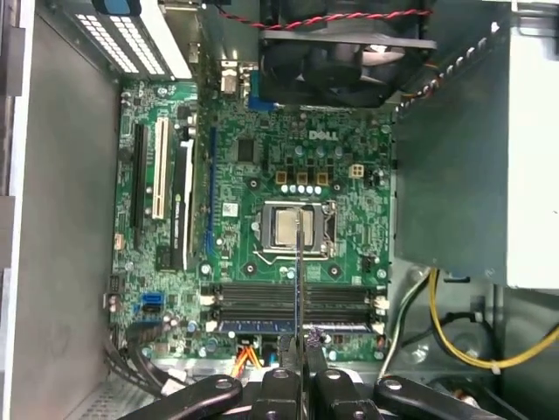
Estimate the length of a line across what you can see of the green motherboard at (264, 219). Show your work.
Physical span ~ 24.5 cm
Edge pixels: (115, 213), (389, 225)
Span in pixels = sqrt((389 - 115)**2 + (225 - 213)**2) = 274 px
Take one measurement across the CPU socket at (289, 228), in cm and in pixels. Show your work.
Physical span ~ 6.7 cm
Edge pixels: (259, 228), (335, 230)
Span in pixels = sqrt((335 - 259)**2 + (230 - 228)**2) = 76 px
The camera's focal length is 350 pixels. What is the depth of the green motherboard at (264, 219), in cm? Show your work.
Depth = focal length * physical span / span in pixels = 350 * 24.5 / 274 = 31.3 cm
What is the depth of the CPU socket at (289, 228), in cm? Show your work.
Depth = focal length * physical span / span in pixels = 350 * 6.7 / 76 = 30.9 cm
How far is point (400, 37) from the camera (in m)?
0.175
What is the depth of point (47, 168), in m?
0.213
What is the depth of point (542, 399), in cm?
26.7
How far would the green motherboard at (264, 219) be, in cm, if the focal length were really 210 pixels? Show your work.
Depth = focal length * physical span / span in pixels = 210 * 24.5 / 274 = 18.8 cm
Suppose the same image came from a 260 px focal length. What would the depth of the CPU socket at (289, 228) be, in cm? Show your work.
Depth = focal length * physical span / span in pixels = 260 * 6.7 / 76 = 22.9 cm
